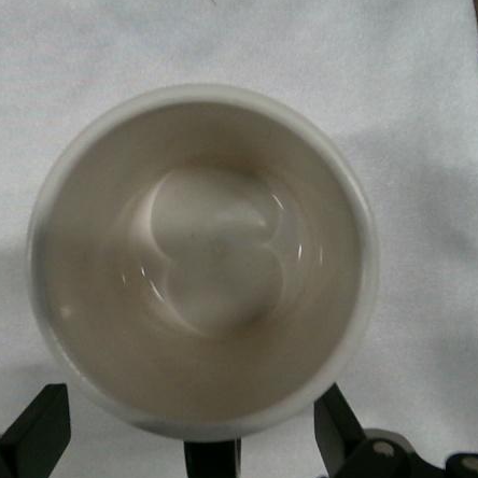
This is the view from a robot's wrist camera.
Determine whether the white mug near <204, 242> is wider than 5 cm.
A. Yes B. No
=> A
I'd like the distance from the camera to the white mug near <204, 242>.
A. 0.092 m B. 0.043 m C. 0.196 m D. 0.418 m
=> C
